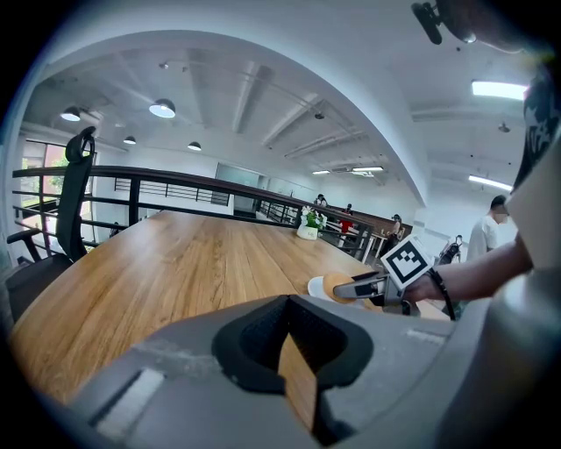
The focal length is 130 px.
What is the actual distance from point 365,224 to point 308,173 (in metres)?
5.001

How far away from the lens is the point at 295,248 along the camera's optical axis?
1.897 ft

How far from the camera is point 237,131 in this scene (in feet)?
15.438

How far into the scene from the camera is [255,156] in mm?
5401

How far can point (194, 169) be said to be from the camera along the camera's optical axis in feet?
15.226

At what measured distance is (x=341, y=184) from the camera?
5.548 m

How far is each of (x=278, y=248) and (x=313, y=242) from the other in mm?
294

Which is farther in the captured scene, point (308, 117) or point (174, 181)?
point (308, 117)

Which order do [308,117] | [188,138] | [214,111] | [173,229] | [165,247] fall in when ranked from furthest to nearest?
[188,138], [214,111], [308,117], [173,229], [165,247]

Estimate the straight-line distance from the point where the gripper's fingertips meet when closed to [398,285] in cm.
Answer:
20.1

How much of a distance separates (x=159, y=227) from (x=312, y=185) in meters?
6.215

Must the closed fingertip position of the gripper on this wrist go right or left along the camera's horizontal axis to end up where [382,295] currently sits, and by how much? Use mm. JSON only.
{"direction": "right", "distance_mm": 191}

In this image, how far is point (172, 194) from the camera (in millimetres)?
4772

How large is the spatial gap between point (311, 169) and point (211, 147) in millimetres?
4495

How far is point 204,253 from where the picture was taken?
0.345 metres

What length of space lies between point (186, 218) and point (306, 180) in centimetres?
600.8

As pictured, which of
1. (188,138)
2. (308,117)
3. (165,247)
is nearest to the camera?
(165,247)

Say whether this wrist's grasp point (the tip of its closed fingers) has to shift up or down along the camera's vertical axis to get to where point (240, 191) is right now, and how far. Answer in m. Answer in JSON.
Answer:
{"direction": "up", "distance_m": 0.281}

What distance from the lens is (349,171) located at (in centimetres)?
426.2

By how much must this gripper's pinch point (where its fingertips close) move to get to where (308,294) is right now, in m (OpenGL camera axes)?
(0.053, -0.108, -0.178)

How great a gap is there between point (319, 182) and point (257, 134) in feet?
11.621

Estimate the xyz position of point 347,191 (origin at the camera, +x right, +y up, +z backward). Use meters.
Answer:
(2.843, 1.474, -5.310)

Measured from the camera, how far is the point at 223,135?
4676 mm

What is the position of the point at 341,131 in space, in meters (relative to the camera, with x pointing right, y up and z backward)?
(1.660, 2.646, -3.058)

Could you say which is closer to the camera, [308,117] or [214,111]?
[308,117]

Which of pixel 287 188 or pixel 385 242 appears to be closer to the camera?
pixel 385 242

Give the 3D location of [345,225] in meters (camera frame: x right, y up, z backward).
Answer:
(1.065, -0.005, -2.084)
